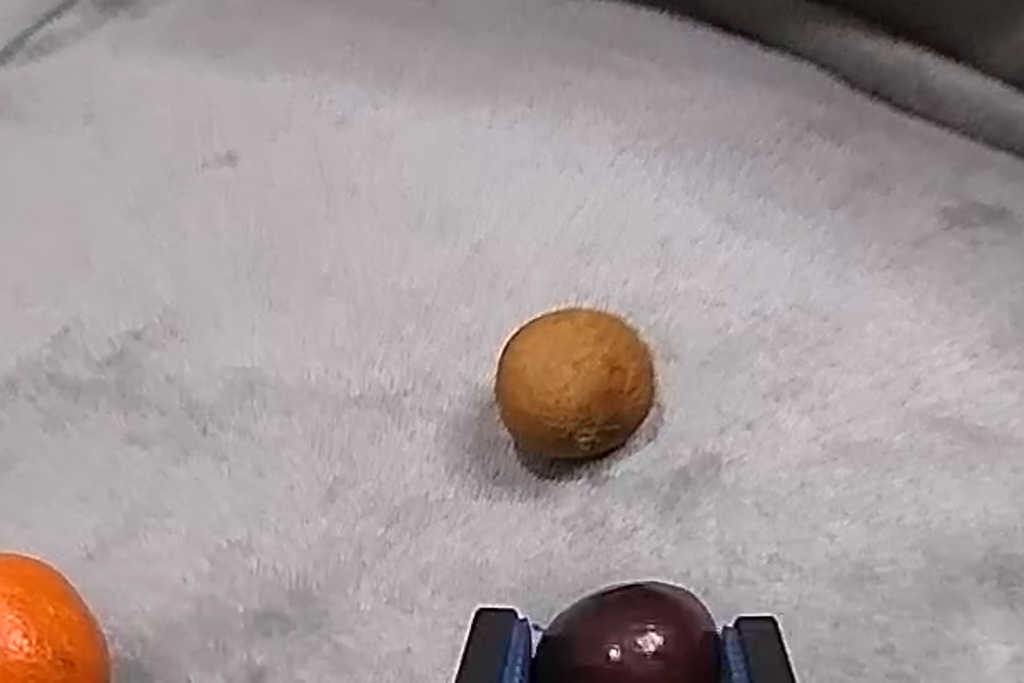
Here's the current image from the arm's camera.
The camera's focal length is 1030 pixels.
Q1. If the small brown round fruit at (577, 388) and the dark cherry at (623, 672) swapped places, would the small brown round fruit at (577, 388) end up closer to the camera than it is now?
A1. yes

Q2. If the gripper ignored the item closer to the image's bottom edge, which of the dark cherry at (623, 672) or the small brown round fruit at (577, 388) would it pick?
A2. the small brown round fruit

